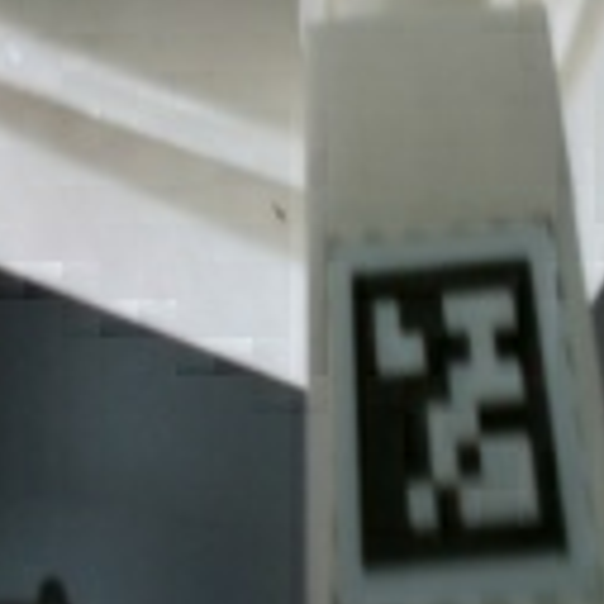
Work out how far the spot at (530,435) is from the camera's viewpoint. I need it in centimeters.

7.2 cm

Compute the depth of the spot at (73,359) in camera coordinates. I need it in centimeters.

19.7 cm

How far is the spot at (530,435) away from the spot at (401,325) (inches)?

0.6 in

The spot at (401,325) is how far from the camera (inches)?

3.0 in

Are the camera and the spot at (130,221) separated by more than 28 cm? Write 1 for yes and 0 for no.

0

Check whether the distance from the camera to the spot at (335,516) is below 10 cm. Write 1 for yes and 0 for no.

1

